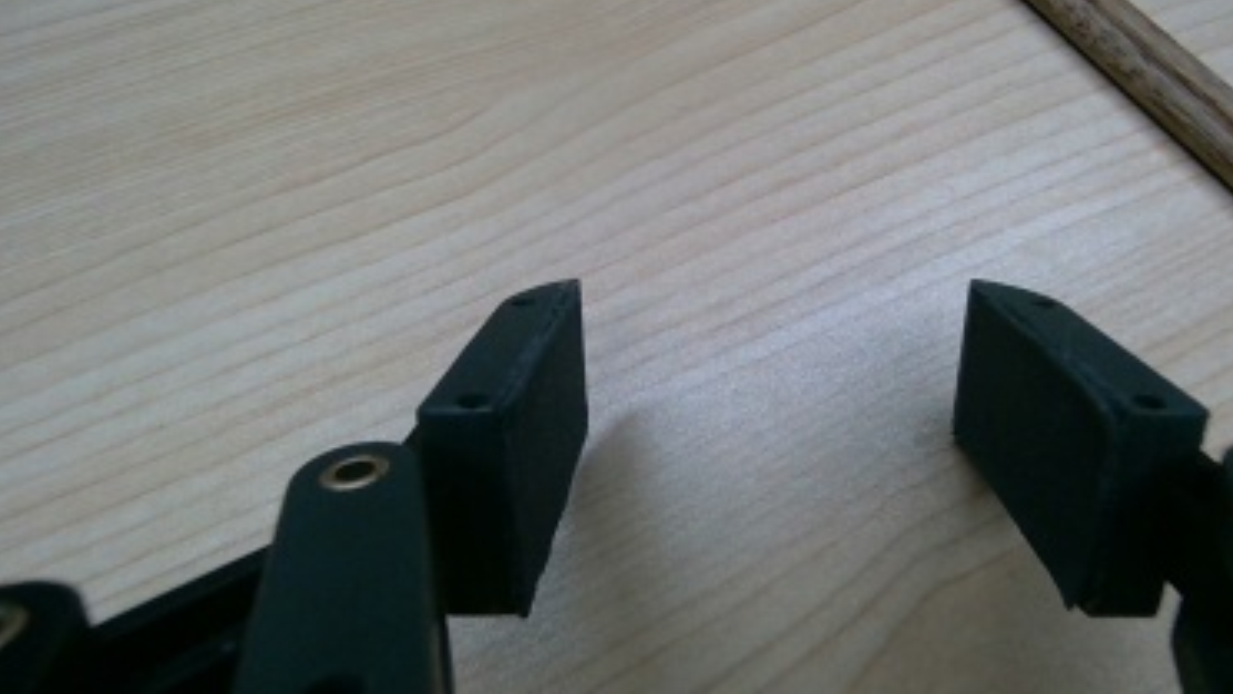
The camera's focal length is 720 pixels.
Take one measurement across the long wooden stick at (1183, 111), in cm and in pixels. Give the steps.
Actual span ≈ 1.3 cm
Edge pixels: (1167, 130), (1214, 78)
Apparent span = √((1214 − 1167)² + (130 − 78)²) = 70 px
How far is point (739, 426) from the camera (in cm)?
11.3
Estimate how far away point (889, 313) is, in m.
0.12
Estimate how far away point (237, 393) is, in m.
0.12
